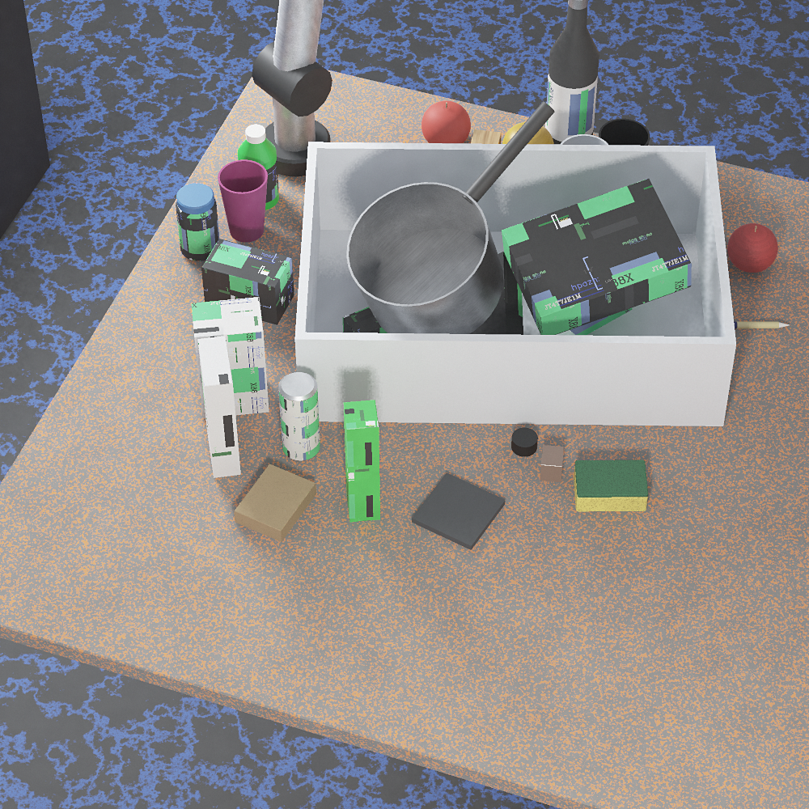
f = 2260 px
Operator: How far back from the lens is the box at (362, 460)? Reply in plain English.
Robot: The distance between the lens and the box at (362, 460) is 2.98 meters.
Operator: From the camera, how far is the block at (552, 463)? Reply in plain English.
Robot: The photo places the block at (552, 463) at a depth of 3.10 meters.
Operator: Give the depth of the cap at (524, 442) relative to the camera. Reply in plain English.
Robot: Relative to the camera, the cap at (524, 442) sits at a depth of 3.15 meters.
Operator: I'd like the distance from the camera to the bottle at (573, 77). Reply in plain English.
Robot: In camera coordinates, the bottle at (573, 77) has a depth of 3.43 meters.
Operator: Where along the depth axis is the surface at (101, 561), counting from the camera? Reply in plain English.
Robot: The estimated depth of the surface at (101, 561) from the camera is 3.03 meters.
Operator: Need depth of the surface at (19, 588) from the camera. Reply in plain English.
Robot: The distance between the lens and the surface at (19, 588) is 3.01 meters.
Operator: From this vantage point, how far off is the surface at (527, 112)? Reply in plain English.
Robot: The camera is separated from the surface at (527, 112) by 4.98 meters.
